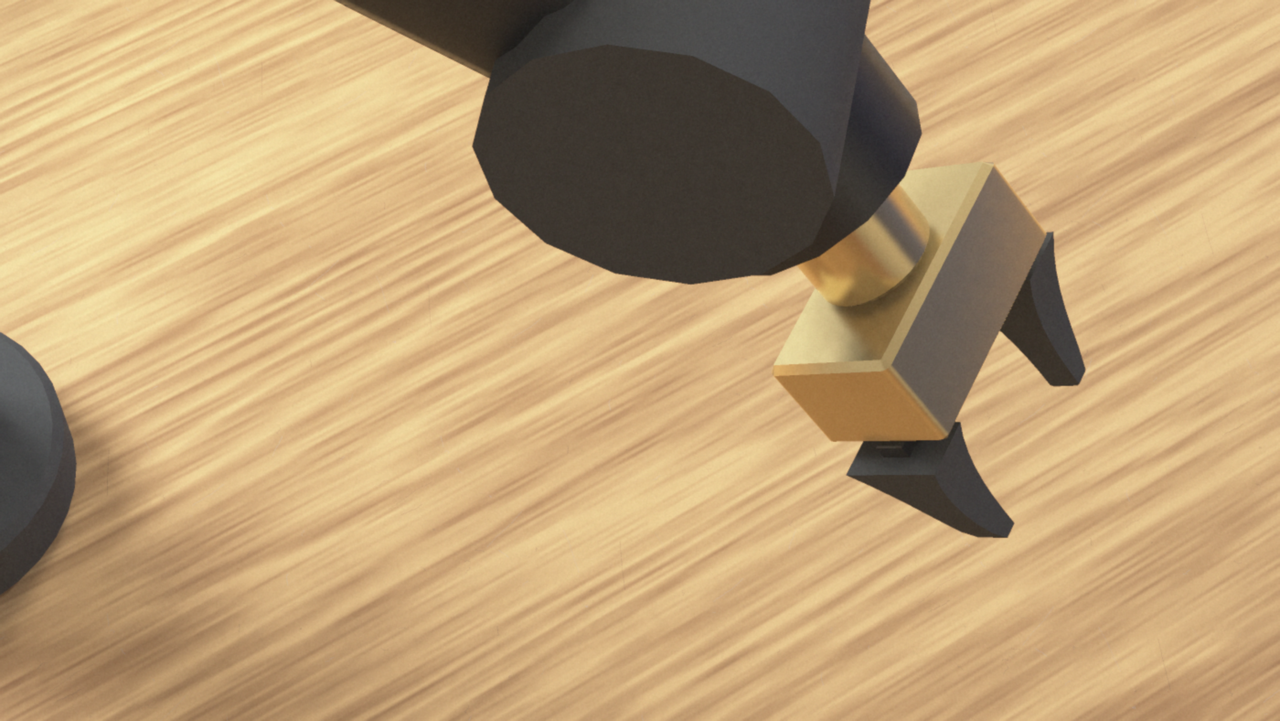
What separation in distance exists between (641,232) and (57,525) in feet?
1.266

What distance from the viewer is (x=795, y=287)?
110.1 centimetres

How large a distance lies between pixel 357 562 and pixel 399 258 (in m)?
0.159

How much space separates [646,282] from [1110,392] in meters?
0.211

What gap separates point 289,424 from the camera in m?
1.060

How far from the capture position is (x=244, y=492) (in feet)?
3.413

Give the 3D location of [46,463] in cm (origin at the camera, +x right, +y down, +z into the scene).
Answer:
(-24.4, 4.2, 100.8)

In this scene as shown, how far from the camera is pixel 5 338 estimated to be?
104.5cm

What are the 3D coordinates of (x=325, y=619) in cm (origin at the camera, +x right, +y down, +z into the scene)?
(-12.9, 10.6, 100.5)

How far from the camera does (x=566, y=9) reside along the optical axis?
2.274 feet

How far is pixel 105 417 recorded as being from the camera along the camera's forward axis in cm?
106.2

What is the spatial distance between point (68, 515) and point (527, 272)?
22.9 cm

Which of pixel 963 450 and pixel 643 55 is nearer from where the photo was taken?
pixel 643 55

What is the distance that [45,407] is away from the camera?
1023 millimetres

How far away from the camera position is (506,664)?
0.993 meters

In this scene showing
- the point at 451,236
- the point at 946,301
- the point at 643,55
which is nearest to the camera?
the point at 643,55

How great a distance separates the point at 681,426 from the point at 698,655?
11.1cm

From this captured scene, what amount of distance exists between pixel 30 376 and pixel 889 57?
43.2 cm

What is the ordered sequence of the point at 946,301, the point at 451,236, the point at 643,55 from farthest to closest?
the point at 451,236, the point at 946,301, the point at 643,55

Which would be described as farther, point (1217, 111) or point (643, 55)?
point (1217, 111)

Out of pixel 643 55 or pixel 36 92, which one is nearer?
pixel 643 55

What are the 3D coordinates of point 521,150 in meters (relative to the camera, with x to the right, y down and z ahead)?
(-0.035, -0.062, 0.721)

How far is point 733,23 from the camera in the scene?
0.685 meters
